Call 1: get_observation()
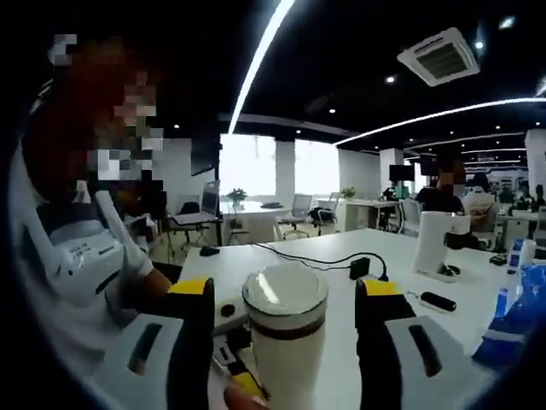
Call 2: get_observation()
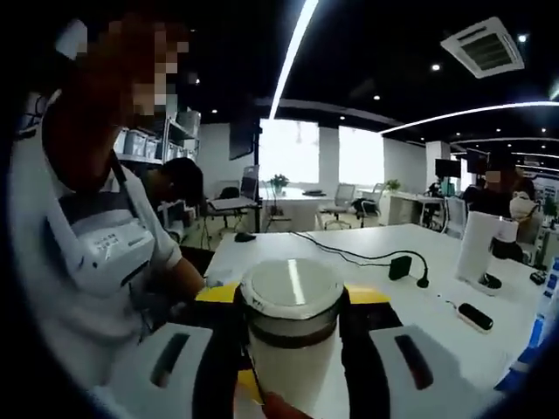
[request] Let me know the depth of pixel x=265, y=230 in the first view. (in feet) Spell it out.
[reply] Ten feet.
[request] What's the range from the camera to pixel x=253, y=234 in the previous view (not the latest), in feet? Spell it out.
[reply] Ten feet.
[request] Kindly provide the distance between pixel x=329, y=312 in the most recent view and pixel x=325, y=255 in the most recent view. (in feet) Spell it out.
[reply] Two feet.
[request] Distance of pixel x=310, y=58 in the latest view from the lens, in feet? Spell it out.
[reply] Eight feet.
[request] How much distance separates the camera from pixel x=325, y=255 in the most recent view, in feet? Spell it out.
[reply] Two feet.
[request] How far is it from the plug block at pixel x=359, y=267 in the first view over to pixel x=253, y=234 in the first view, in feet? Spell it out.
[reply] Nine feet.
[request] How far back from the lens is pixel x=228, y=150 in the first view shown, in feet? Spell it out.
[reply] Sixteen feet.
